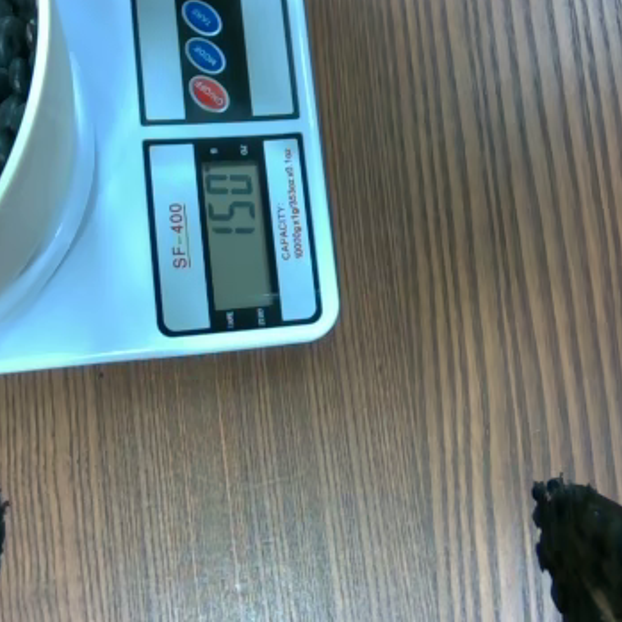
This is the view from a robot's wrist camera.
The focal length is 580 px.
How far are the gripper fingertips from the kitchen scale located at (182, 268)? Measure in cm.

11.6

